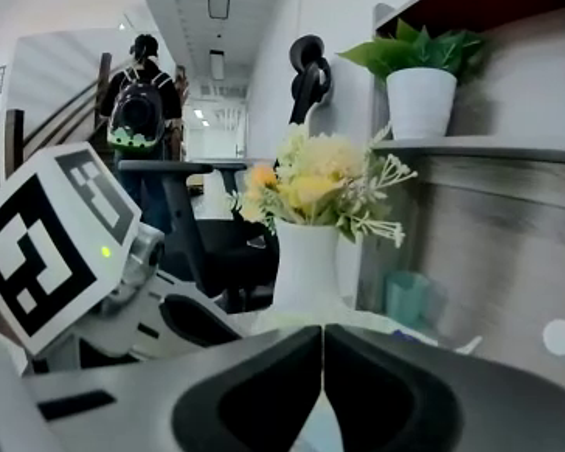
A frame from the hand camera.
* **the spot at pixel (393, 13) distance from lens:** 25.2cm
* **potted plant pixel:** (418, 84)
